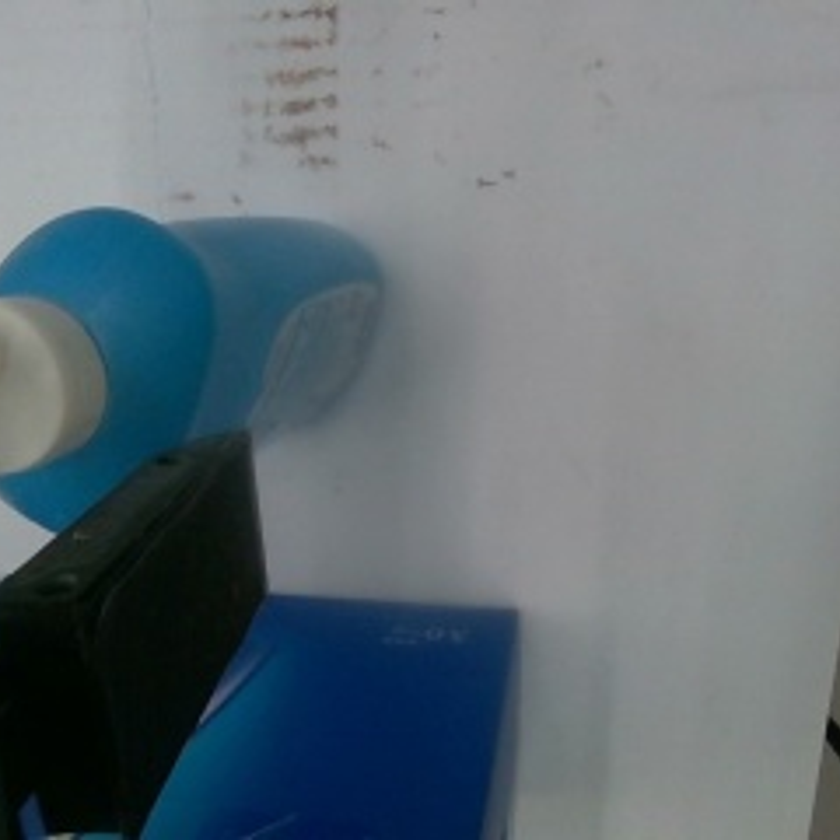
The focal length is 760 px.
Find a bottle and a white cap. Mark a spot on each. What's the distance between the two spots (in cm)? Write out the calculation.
Bottle: pixel (152, 334), depth ≈ 15.7 cm
White cap: pixel (1, 390), depth ≈ 13.1 cm
Difference in the image plane ≈ 1.9 cm
Depth difference = 15.7 - 13.1 = 2.6 cm
Straight-line distance = √(difference in the image plane² + depth difference²) = √(1.9² + 2.6²) = 3.2 cm
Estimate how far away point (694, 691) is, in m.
0.340
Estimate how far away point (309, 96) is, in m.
0.306
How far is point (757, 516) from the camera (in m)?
0.324
